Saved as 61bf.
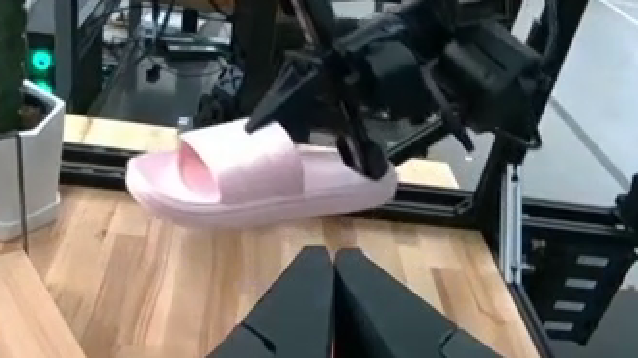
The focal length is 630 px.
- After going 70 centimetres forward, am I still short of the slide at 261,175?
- No
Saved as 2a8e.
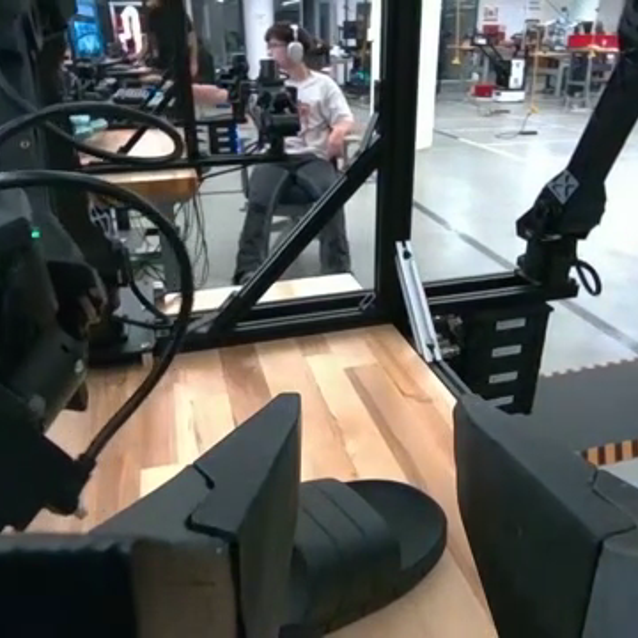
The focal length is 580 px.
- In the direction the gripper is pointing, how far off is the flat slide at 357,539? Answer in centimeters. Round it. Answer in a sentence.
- Ignoring sideways offset, the flat slide at 357,539 is ahead of the fingertips along the tool axis by 20 centimetres.
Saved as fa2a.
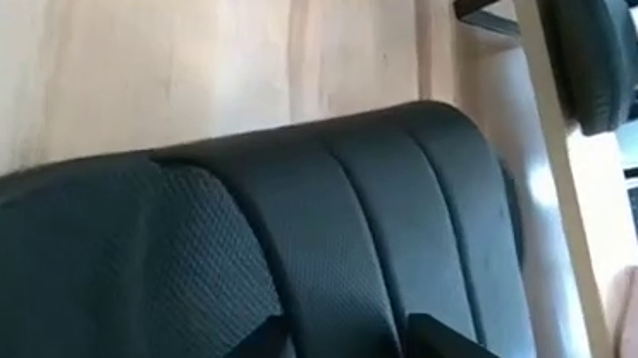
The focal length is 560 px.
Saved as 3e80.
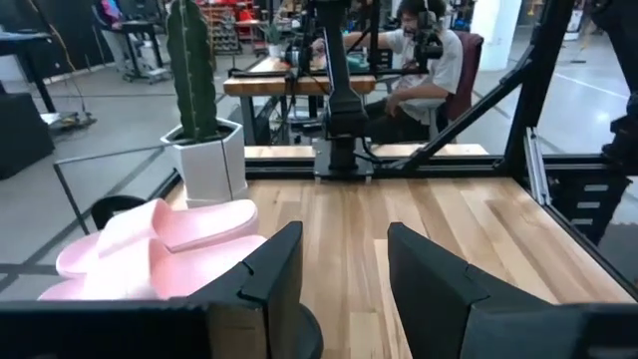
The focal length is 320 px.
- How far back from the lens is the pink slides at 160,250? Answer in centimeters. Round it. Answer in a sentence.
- Along the camera's viewing axis, the pink slides at 160,250 are 38 centimetres out.
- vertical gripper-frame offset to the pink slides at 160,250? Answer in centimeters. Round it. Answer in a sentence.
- The end-effector-frame vertical offset from the gripper line to the pink slides at 160,250 comes out to 15 centimetres down.
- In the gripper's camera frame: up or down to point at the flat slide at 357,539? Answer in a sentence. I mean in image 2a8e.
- Aiming the end effector at the flat slide at 357,539 requires, in the camera image, a move down.
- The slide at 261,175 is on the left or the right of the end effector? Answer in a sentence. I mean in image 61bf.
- Measured against the claw, the slide at 261,175 lies left.
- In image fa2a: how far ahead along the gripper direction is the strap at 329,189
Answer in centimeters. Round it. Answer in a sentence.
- The remaining forward travel before the fingers are even with the strap at 329,189 is 1 centimetre.
